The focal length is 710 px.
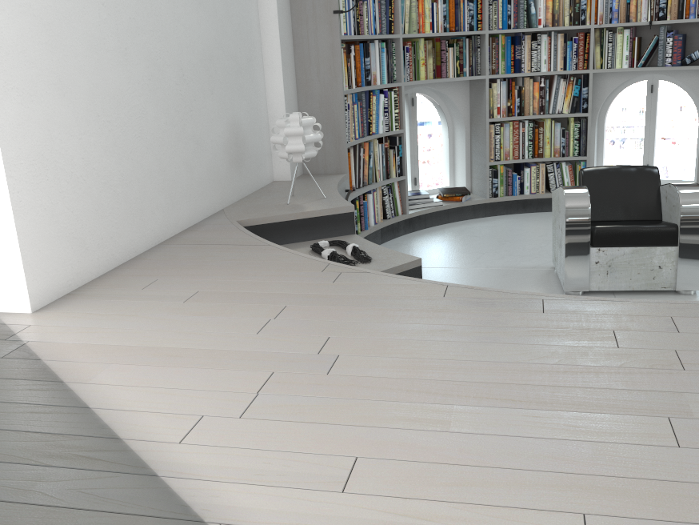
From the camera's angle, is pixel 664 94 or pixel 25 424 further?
pixel 664 94

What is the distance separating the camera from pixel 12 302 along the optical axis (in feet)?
8.64

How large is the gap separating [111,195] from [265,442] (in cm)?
182

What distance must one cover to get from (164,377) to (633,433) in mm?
1248

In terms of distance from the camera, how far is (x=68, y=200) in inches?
111

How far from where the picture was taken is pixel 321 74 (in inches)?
197

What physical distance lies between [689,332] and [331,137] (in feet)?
11.2

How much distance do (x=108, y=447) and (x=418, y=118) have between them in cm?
2541

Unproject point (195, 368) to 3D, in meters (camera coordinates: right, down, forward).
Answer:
(-0.45, 0.31, 2.08)

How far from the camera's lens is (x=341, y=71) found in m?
4.97

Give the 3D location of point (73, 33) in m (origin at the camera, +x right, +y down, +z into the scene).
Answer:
(-1.10, -0.91, 2.83)

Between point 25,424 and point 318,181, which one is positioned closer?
point 25,424

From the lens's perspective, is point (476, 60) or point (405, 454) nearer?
point (405, 454)

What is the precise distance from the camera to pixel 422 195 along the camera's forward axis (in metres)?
6.35

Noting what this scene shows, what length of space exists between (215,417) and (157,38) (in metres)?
2.31

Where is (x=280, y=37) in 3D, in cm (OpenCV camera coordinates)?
(-46, -151, 475)

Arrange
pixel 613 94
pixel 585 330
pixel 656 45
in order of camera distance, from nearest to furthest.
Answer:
pixel 585 330 → pixel 656 45 → pixel 613 94

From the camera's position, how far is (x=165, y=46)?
353 cm

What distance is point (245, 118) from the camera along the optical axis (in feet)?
14.9

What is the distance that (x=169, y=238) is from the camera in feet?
11.8

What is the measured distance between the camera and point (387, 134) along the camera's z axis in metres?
5.73

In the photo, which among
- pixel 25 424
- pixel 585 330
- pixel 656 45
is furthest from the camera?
pixel 656 45

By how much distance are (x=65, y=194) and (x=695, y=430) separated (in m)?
2.34
